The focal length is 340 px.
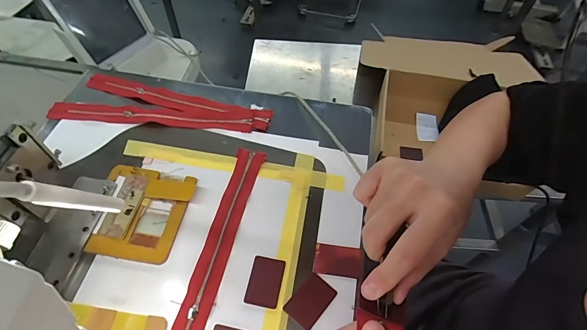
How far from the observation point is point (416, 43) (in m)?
1.051

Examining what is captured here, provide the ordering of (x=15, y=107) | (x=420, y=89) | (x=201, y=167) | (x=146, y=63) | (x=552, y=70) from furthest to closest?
(x=552, y=70)
(x=420, y=89)
(x=146, y=63)
(x=15, y=107)
(x=201, y=167)

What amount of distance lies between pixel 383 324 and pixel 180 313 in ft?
0.703

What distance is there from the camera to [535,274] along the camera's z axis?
1.050ft

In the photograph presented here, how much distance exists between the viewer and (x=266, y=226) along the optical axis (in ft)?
1.327

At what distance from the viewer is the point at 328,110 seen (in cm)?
51.0

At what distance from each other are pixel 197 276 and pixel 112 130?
252mm

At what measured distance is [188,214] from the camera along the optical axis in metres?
0.412

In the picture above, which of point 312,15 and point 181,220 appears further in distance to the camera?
point 312,15

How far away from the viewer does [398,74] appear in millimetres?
852

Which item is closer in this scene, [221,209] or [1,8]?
[221,209]

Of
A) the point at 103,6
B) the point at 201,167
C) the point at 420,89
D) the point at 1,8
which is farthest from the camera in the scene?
the point at 1,8

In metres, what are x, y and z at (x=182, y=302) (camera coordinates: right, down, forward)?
(-0.115, 0.143, 0.355)

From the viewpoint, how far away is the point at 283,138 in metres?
0.483

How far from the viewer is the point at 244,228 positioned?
40.2 centimetres

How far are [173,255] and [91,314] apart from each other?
0.300 ft

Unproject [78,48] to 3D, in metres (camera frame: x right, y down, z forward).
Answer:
(-0.395, -0.214, 0.628)

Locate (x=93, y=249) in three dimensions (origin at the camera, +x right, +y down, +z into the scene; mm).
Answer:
(-222, 94, 380)

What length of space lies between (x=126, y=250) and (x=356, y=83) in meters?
0.741

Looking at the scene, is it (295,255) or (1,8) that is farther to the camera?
(1,8)

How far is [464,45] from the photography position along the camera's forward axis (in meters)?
1.035

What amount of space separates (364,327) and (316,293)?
13.6 cm

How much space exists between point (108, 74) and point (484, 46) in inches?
40.38
